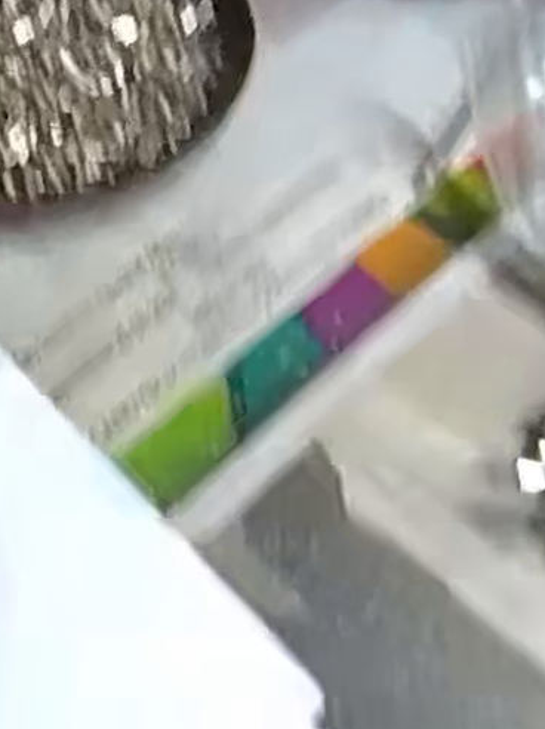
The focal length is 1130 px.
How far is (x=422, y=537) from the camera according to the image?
0.279 m

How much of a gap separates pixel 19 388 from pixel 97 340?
0.082ft

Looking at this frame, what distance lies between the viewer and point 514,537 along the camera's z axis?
27.8 cm

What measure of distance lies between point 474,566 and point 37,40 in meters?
0.201

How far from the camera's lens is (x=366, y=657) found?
0.865ft

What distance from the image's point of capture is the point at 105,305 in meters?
0.306

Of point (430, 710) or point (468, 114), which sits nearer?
point (430, 710)

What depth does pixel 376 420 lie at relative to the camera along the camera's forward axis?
0.293 metres

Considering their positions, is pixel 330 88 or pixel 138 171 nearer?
pixel 138 171

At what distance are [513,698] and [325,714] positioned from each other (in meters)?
0.043

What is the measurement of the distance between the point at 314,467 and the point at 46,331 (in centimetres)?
8.2

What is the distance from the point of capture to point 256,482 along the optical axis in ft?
0.928

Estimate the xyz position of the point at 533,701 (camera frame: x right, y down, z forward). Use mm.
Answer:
(59, 76, 259)

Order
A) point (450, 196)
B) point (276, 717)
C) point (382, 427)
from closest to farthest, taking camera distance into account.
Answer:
1. point (276, 717)
2. point (382, 427)
3. point (450, 196)

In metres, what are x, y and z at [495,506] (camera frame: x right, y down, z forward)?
(0.055, 0.035, 0.282)

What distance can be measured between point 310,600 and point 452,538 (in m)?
0.038

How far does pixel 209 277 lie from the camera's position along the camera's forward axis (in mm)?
312

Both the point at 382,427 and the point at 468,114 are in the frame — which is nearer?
the point at 382,427

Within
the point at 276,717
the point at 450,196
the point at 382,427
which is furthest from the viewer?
the point at 450,196

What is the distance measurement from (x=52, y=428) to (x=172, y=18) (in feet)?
0.457

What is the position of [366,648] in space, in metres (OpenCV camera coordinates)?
(0.022, 0.066, 0.264)

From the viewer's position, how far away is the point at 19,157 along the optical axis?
1.031 feet

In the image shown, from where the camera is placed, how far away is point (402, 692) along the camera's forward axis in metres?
0.260
